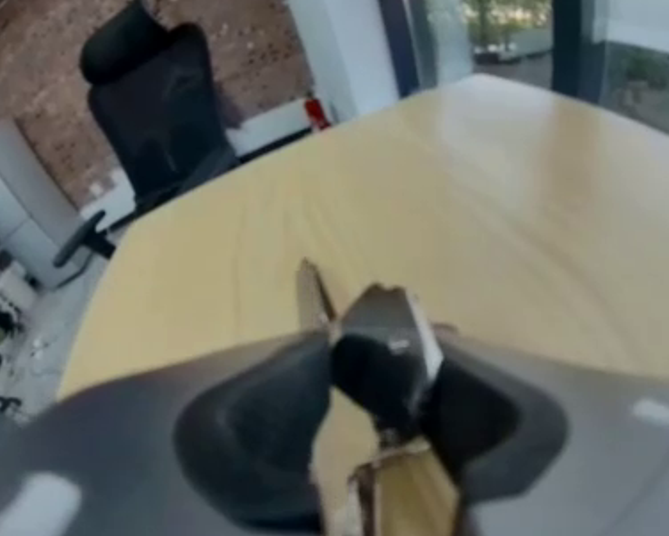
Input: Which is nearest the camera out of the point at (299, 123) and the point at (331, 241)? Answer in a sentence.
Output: For the point at (299, 123) versus the point at (331, 241), closer to the camera is the point at (331, 241).
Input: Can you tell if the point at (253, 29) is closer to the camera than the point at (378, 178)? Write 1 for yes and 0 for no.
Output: 0
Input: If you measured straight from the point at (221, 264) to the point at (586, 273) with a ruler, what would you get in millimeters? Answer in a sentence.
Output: A straight line from the point at (221, 264) to the point at (586, 273) would be 260mm long.
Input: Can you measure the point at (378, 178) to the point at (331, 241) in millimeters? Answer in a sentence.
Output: A straight line from the point at (378, 178) to the point at (331, 241) would be 78mm long.
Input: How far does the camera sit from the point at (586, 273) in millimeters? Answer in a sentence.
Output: Seen from the camera, the point at (586, 273) lies at a depth of 110mm.
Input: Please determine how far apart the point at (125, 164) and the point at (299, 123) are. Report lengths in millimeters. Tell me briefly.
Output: Straight-line distance, the point at (125, 164) to the point at (299, 123): 1780mm.
